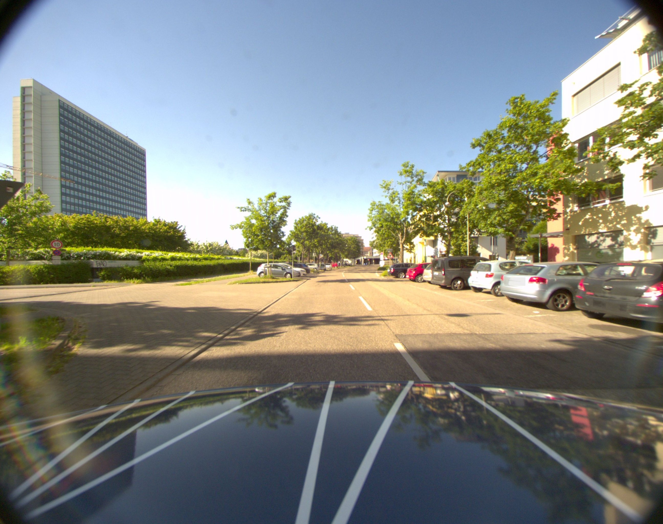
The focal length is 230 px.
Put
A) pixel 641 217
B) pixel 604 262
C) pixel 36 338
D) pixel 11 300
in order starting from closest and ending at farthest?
pixel 36 338
pixel 11 300
pixel 641 217
pixel 604 262

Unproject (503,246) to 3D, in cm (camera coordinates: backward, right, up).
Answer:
(-4619, 3380, 359)

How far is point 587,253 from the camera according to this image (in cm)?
1619

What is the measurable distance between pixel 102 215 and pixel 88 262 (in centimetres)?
1860

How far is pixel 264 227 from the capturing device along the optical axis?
17.9 metres

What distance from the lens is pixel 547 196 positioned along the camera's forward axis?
15535 mm

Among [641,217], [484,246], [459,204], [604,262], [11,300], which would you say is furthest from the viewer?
[484,246]

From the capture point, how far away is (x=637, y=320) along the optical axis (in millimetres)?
4664

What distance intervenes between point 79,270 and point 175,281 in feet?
19.1

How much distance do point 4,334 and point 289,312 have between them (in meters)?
6.28

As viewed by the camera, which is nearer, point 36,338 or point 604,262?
point 36,338

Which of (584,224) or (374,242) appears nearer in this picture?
(584,224)

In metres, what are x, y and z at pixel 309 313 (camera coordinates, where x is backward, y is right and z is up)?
(-7.85, -0.78, -1.64)

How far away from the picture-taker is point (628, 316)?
4.78 m

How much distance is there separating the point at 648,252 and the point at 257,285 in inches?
923

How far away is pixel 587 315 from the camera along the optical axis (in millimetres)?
5545

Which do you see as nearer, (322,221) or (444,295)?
(444,295)

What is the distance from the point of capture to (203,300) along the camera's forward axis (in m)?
10.8

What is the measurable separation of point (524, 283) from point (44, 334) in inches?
489

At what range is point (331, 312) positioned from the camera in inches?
332

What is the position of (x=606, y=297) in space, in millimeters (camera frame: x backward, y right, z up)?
(-5119, 6028, -732)

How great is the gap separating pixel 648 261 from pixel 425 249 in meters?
44.9

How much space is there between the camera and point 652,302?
4.57 meters
